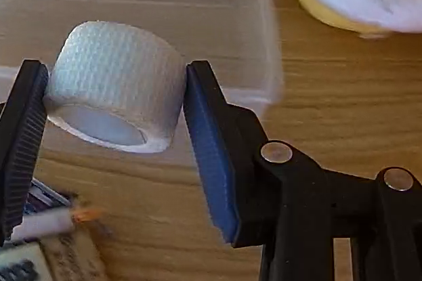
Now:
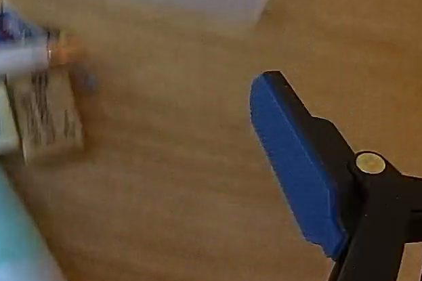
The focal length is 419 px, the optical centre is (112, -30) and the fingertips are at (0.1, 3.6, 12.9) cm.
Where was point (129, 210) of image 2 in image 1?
out of view
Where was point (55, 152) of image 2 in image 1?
out of view
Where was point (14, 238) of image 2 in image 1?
out of view
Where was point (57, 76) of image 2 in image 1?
[80, 233]
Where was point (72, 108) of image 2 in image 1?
[96, 256]
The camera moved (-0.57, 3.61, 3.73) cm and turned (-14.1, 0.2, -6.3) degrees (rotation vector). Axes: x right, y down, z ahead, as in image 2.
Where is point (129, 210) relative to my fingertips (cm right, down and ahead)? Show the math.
In image 1: out of view, so can't triangulate
Estimated depth ≈ 13.5 cm
Right of the camera ≈ 0.6 cm
Down from the camera ≈ 8.8 cm
Offset = (right, down, depth) - fingertips = (0.6, 8.8, 13.5) - (0.1, 3.6, 12.9) = (0.5, 5.2, 0.6) cm
Between the fingers? no
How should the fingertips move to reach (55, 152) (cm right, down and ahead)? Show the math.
In image 1: out of view, so can't triangulate
Estimated depth ≈ 14.3 cm
Right of the camera ≈ -2.1 cm
Down from the camera ≈ 6.7 cm
Offset = (right, down, depth) - fingertips = (-2.1, 6.7, 14.3) - (0.1, 3.6, 12.9) = (-2.2, 3.1, 1.4) cm
Between the fingers? no
